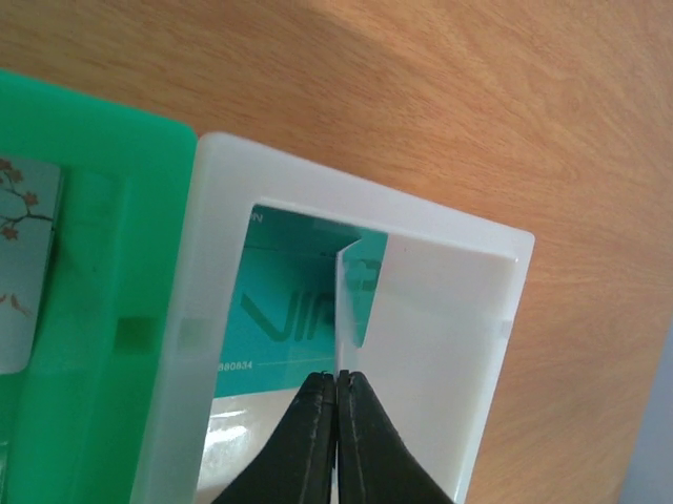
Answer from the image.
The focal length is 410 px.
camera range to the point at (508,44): 24.1 cm
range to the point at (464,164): 23.8 cm
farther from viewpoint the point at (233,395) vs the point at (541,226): The point at (541,226)
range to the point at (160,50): 13.0 cm
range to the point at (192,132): 6.6 cm
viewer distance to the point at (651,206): 46.5 cm
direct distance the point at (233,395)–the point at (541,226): 26.3 cm
